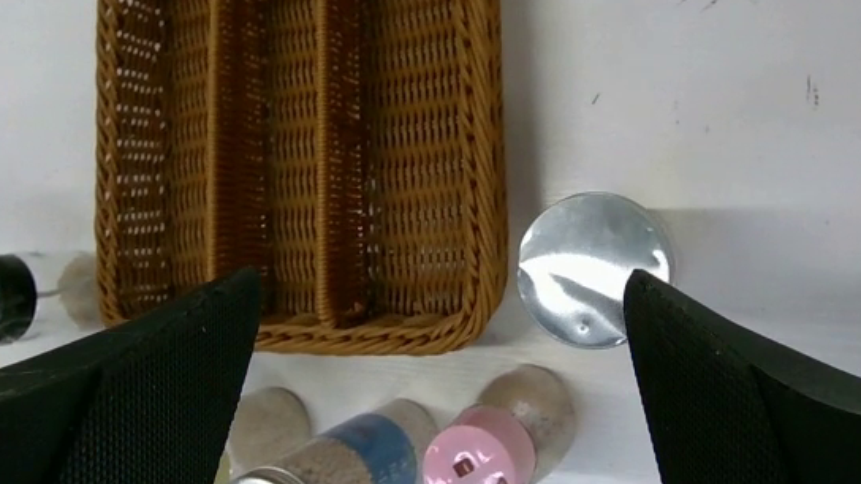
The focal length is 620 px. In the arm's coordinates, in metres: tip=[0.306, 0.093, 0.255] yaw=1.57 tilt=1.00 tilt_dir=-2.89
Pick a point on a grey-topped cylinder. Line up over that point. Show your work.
Grey-topped cylinder: pixel (589, 241)
Going straight down, the gripper lands at: (540, 271)
Gap right in the image ≈ 0.018 m
Gap up in the image ≈ 0.011 m
Image right, in the arm's axes = (cos(yaw), sin(yaw)) = (cos(1.57), sin(1.57)) = (0.001, 1.000)
Image up, in the arm's axes = (-sin(yaw), cos(yaw)) = (-1.000, 0.001)
Move = gap right · image right + gap up · image up = 0.018 · (0.001, 1.000) + 0.011 · (-1.000, 0.001) = (-0.011, 0.018) m
Target = tip + move = (0.306, 0.093) + (-0.011, 0.018) = (0.295, 0.111) m
Distance to move = √((-0.011)² + 0.018²) = 0.021 m
Lined up already (within 0.02 m)? 0.021 ≥ 0.02, so no
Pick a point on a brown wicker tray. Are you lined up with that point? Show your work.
Brown wicker tray: pixel (298, 117)
Going straight down, the gripper lands at: (540, 271)
Gap right in the image ≈ -0.212 m
Gap up in the image ≈ 0.103 m
Image right, in the arm's axes = (cos(yaw), sin(yaw)) = (cos(1.57), sin(1.57)) = (0.001, 1.000)
Image up, in the arm's axes = (-sin(yaw), cos(yaw)) = (-1.000, 0.001)
Move = gap right · image right + gap up · image up = -0.212 · (0.001, 1.000) + 0.103 · (-1.000, 0.001) = (-0.103, -0.212) m
Target = tip + move = (0.306, 0.093) + (-0.103, -0.212) = (0.203, -0.119) m
Distance to move = √((-0.103)² + (-0.212)²) = 0.236 m
Lined up (within 0.02 m)? 0.236 ≥ 0.02, so no
